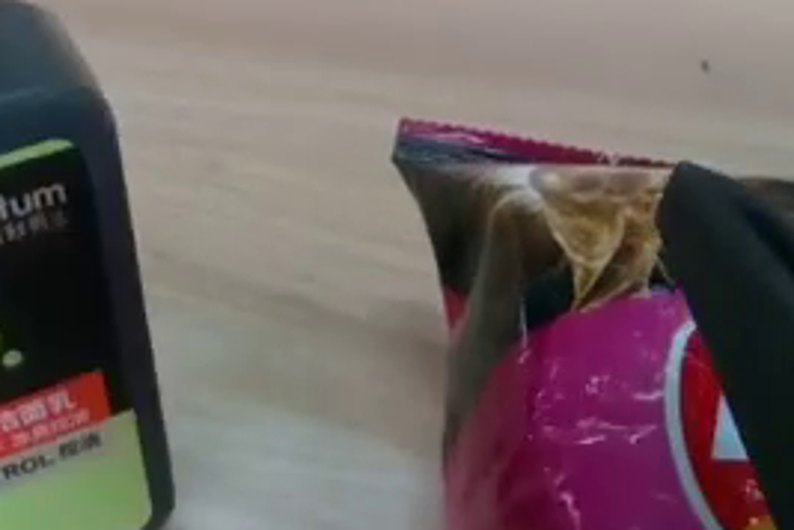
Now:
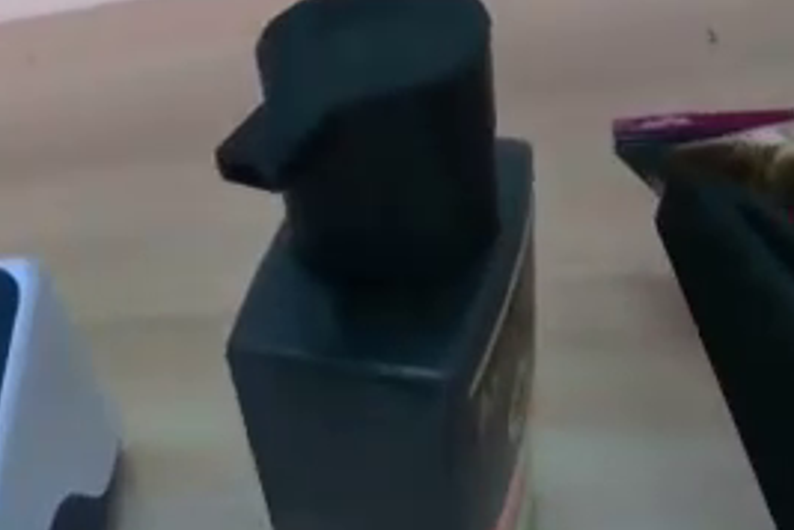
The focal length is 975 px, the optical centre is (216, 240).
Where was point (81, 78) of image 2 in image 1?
out of view
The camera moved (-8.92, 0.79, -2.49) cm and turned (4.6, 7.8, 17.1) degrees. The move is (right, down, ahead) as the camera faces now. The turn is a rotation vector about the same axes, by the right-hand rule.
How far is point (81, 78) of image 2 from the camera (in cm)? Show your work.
Match in image 1: out of view, so can't triangulate
Depth ≈ 39.4 cm
